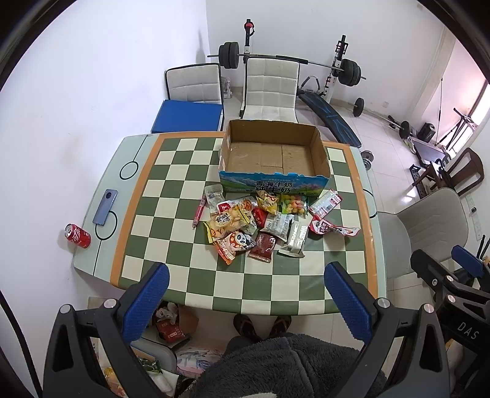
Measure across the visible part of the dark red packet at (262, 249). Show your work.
Actual size ≈ 7.8 cm
Edge pixels: (259, 260), (267, 233)
Apparent size = √((267 - 259)² + (260 - 233)²) = 28 px
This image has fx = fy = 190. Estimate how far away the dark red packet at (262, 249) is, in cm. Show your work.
Depth = focal length · actual size / apparent size = 190 · 7.8 / 28 = 52.9 cm
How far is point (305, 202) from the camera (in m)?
0.560
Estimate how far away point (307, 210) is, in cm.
56.3
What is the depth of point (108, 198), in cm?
59.0
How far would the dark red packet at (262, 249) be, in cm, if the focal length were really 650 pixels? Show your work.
Depth = focal length · actual size / apparent size = 650 · 7.8 / 28 = 181.1 cm
